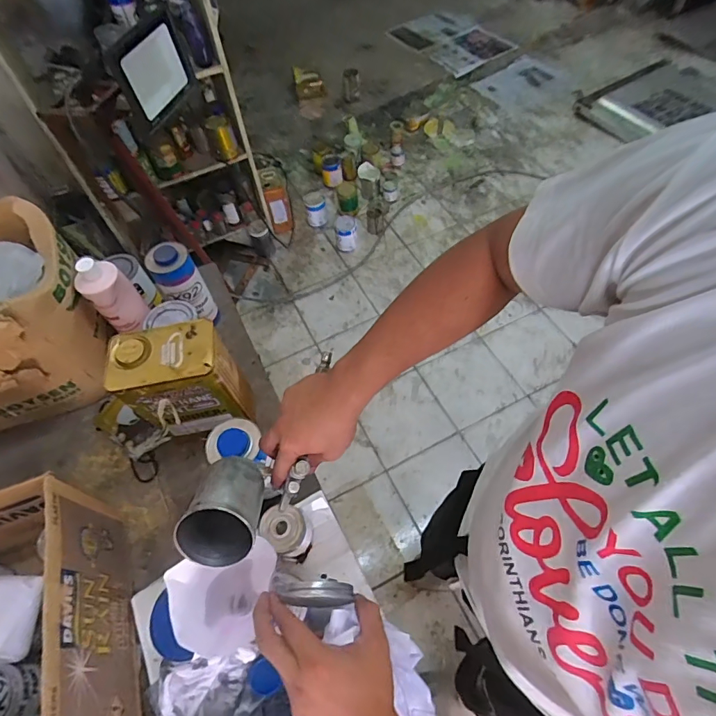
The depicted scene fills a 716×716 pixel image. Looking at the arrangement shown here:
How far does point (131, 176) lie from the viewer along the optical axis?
1471mm

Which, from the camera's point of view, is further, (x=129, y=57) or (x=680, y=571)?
(x=129, y=57)

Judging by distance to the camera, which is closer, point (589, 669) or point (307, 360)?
point (589, 669)

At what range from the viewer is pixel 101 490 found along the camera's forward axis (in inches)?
32.47

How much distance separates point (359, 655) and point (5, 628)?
535 mm

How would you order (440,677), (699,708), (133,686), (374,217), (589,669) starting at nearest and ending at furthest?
(699,708)
(589,669)
(133,686)
(440,677)
(374,217)

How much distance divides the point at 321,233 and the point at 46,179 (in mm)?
1176

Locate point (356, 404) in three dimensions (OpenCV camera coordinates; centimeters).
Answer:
(-0.1, 4.9, 45.6)

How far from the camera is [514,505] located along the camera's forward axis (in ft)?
1.22

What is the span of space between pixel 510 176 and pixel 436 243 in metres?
0.73

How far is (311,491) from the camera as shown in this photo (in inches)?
30.74

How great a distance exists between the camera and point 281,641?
403mm

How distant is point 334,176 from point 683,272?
7.758 ft

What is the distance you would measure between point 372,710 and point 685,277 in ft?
1.33

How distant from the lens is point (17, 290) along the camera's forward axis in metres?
0.78

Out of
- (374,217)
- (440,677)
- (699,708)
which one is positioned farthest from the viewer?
(374,217)

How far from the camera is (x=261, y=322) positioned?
1866 millimetres

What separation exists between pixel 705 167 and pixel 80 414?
41.95 inches

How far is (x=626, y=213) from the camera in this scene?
0.27 metres

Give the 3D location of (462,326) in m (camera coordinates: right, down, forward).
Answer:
(0.111, -0.034, 0.460)

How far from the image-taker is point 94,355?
0.88m

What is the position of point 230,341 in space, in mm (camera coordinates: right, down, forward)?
(-278, -36, 942)
